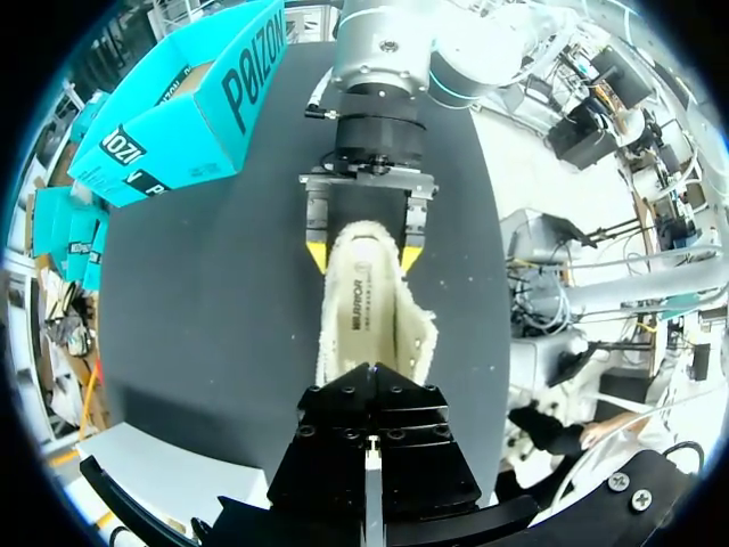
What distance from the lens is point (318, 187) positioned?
0.22m

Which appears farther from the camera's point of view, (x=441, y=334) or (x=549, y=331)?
(x=549, y=331)

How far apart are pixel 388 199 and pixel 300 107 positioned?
218mm

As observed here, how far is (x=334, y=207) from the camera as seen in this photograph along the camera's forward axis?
28.2 cm

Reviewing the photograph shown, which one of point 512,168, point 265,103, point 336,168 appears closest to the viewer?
point 336,168

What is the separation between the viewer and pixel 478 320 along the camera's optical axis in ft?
0.96

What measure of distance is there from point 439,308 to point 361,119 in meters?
0.22

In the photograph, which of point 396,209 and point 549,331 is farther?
point 549,331

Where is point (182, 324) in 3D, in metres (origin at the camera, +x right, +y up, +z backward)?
(-0.238, -0.055, -0.231)

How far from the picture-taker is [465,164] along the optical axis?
0.33 m

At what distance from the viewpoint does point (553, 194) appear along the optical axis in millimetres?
1339

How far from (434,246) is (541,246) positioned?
860 mm

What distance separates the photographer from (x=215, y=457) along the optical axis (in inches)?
8.22

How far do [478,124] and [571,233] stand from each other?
40.82 inches

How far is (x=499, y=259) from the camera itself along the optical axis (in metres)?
0.31

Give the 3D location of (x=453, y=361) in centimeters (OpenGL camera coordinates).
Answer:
(10.3, -10.2, -27.9)

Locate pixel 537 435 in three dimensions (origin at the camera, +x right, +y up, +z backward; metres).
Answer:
(0.732, -0.687, -0.709)

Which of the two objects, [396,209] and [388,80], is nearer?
[388,80]

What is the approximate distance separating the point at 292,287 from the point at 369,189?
155mm

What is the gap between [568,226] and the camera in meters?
0.73

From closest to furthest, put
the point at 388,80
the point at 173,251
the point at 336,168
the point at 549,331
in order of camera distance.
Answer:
the point at 388,80, the point at 336,168, the point at 173,251, the point at 549,331

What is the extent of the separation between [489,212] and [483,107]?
63.37 inches

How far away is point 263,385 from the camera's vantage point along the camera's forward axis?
24.1 centimetres
